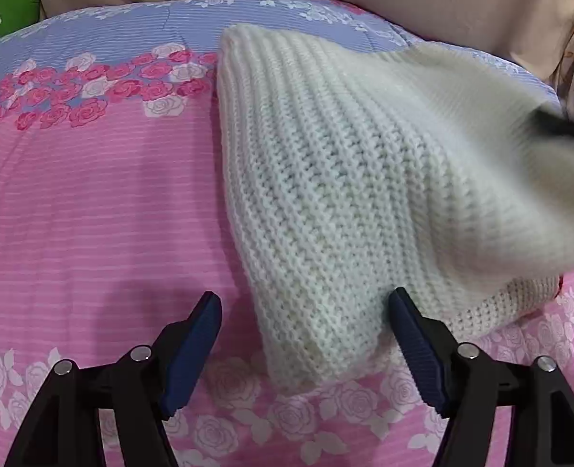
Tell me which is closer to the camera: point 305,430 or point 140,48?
point 305,430

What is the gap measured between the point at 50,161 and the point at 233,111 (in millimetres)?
143

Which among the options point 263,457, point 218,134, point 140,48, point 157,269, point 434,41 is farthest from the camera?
point 434,41

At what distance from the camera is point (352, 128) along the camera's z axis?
0.116m

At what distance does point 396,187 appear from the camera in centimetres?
11.3

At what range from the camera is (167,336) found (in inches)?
3.32

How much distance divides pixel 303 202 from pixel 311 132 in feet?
0.102

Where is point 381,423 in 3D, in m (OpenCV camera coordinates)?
(0.044, 0.094, 0.117)

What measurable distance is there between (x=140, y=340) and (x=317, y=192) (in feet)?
0.344

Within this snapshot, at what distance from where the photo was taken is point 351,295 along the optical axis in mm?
111

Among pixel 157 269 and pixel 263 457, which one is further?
pixel 157 269

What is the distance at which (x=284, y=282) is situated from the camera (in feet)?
0.369

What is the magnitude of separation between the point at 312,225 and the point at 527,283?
0.451 feet

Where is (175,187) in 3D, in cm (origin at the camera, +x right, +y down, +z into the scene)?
(-6.7, -2.7, 16.8)

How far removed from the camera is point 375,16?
414 millimetres

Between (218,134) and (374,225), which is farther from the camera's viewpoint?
(218,134)

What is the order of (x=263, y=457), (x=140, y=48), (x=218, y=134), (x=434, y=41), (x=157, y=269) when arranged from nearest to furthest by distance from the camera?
(x=263, y=457), (x=157, y=269), (x=218, y=134), (x=140, y=48), (x=434, y=41)

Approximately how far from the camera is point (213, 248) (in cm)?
15.2

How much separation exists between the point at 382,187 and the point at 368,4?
0.506 metres

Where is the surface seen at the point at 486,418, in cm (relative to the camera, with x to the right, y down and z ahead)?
(4.4, 4.3, 4.5)

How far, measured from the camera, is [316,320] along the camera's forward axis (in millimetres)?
106

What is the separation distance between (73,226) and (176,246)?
0.068m

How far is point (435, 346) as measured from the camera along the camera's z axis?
0.077m
